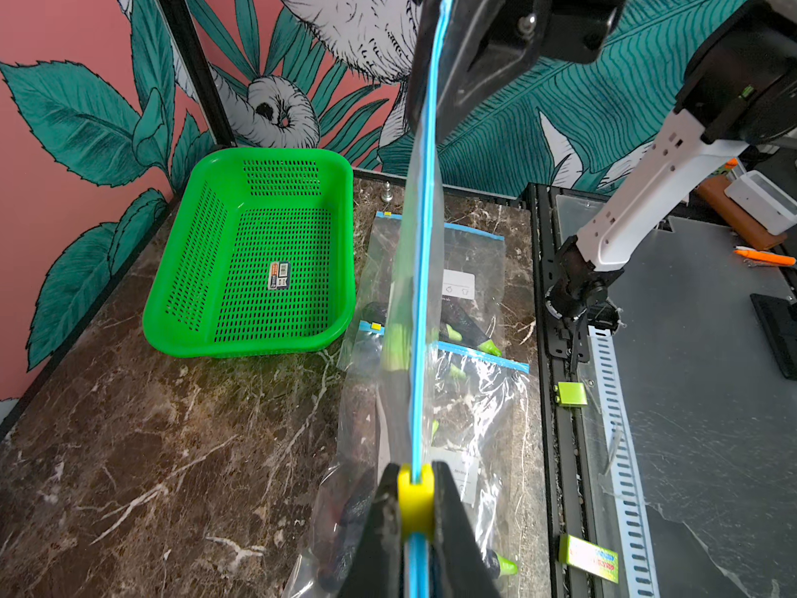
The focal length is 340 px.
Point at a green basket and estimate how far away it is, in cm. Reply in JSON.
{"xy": [266, 215], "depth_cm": 65.7}
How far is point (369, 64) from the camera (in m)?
0.635
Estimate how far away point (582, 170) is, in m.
0.741
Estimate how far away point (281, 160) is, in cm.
62.0
